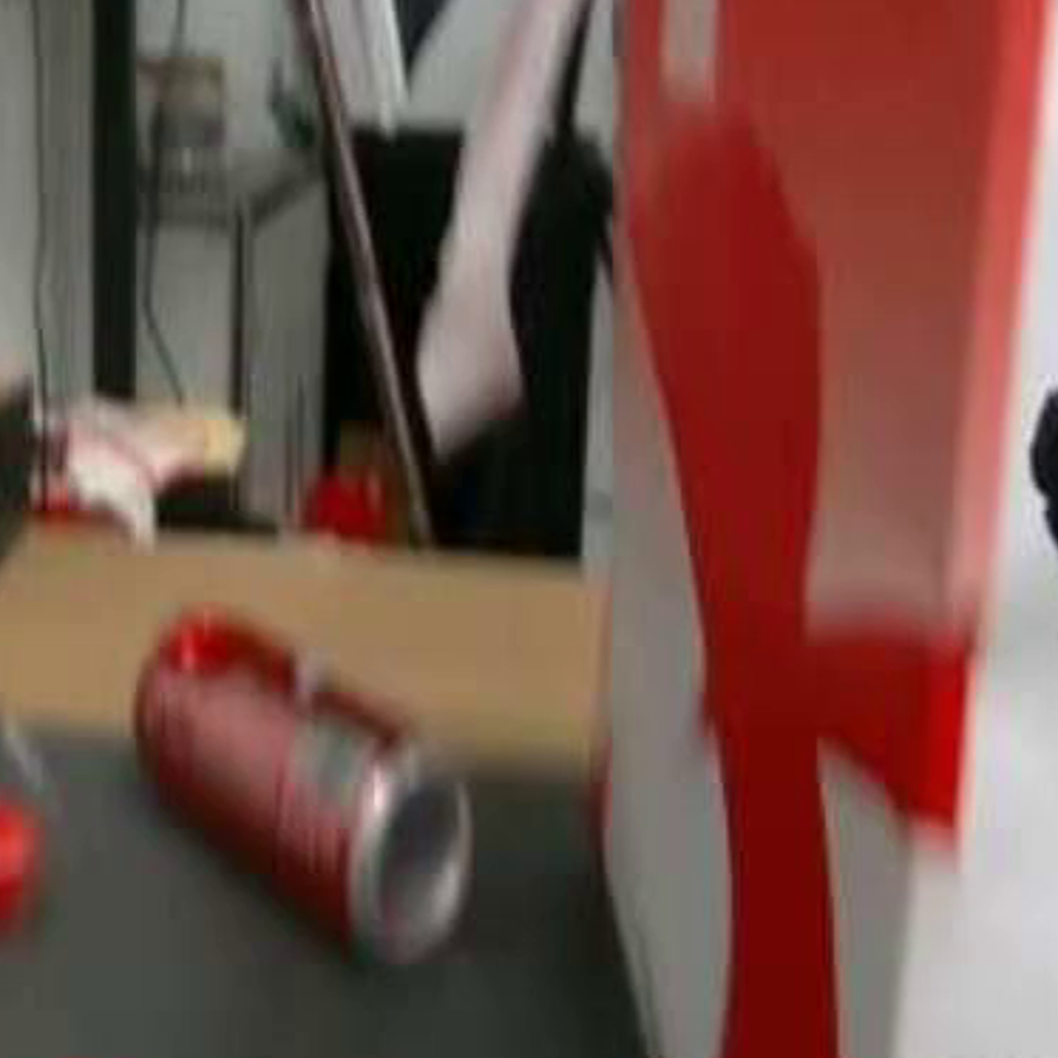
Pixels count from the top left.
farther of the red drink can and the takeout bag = The red drink can
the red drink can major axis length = 0.146 meters
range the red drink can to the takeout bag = 0.268 meters
